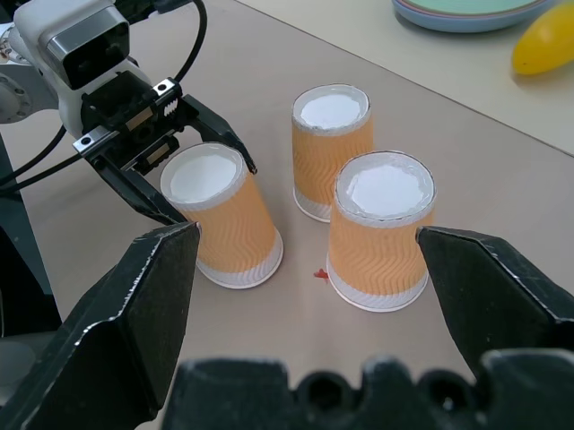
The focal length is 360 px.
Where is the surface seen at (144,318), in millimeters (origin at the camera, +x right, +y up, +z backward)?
(-25, -19, -63)

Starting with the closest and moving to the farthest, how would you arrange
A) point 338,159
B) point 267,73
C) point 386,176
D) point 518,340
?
1. point 518,340
2. point 386,176
3. point 338,159
4. point 267,73

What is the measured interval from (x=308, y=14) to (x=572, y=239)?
0.459 meters

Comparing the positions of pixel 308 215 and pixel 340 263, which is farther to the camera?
pixel 308 215

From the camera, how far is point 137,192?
21.1 cm

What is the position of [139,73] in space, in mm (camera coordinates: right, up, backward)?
(-97, 96, -238)

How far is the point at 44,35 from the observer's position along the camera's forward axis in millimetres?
171

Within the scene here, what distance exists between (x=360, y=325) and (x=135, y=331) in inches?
7.79

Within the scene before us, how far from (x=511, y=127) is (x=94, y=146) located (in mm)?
351

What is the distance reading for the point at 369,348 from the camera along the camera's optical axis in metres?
0.224

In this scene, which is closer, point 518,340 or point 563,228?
point 518,340

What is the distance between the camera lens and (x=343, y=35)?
47.6cm

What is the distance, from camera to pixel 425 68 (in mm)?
404

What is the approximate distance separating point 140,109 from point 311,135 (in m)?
0.111

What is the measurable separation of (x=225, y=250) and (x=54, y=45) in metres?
0.145

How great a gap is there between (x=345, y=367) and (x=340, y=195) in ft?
0.359

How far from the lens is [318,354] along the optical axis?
226 millimetres

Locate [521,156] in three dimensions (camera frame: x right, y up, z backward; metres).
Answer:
(0.208, 0.050, -0.305)

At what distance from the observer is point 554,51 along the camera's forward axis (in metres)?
0.324

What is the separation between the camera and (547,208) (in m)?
0.270

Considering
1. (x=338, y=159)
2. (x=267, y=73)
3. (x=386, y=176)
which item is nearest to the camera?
(x=386, y=176)

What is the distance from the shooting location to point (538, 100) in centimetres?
34.5

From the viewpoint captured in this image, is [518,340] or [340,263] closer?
[518,340]
